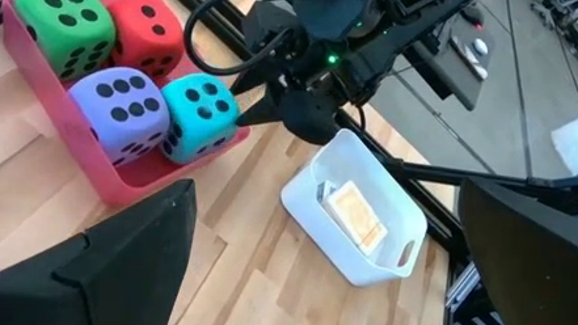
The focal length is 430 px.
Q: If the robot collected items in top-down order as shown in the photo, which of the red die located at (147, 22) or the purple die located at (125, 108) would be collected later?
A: the purple die
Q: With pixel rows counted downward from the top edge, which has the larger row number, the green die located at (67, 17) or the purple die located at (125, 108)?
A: the purple die
